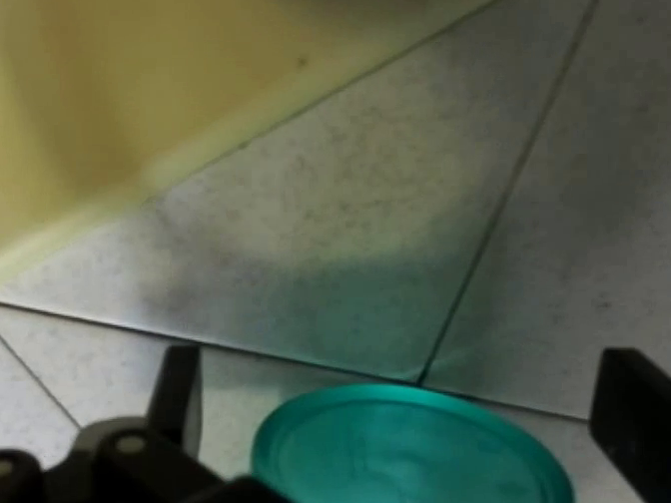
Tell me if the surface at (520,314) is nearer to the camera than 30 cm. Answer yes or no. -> yes
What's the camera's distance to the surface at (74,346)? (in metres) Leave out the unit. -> 0.162
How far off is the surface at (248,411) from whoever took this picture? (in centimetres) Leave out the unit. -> 17.9
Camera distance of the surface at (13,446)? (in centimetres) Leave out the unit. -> 16.9
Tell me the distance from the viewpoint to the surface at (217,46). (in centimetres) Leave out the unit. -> 14.0
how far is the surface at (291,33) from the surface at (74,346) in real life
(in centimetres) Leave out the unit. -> 8.4
